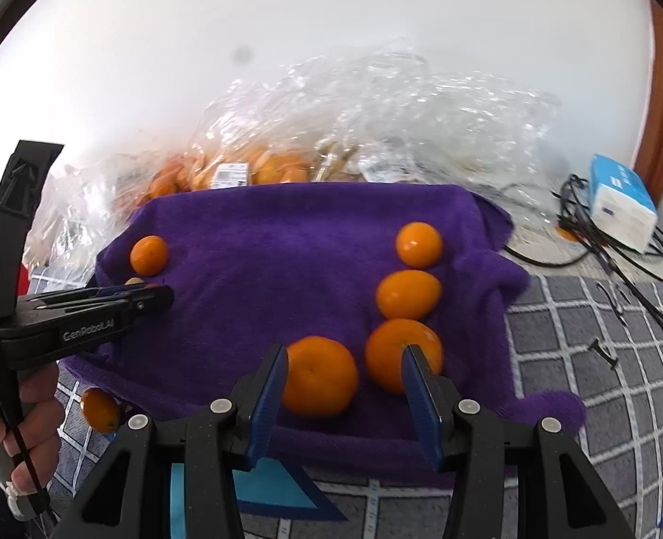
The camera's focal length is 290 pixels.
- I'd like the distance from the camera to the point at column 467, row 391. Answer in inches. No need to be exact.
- 5 in
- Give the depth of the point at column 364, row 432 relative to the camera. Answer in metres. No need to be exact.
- 0.13 m
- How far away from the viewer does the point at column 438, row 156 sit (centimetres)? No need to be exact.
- 27 cm
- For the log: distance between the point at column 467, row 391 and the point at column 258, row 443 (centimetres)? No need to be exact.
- 11 cm
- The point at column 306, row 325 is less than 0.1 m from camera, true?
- Nope
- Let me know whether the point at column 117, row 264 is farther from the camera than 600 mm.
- Nope
